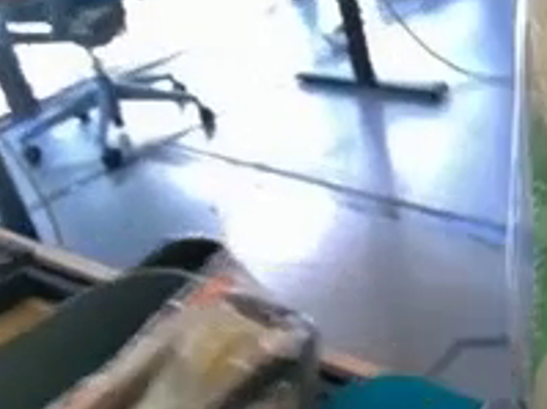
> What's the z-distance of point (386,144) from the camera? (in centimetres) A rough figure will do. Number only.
284
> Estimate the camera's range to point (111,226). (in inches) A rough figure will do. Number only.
111
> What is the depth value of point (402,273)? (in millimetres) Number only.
2130
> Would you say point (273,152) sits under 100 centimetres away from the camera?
No.
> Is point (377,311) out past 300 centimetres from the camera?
No.
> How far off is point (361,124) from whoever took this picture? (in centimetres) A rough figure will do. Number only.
303
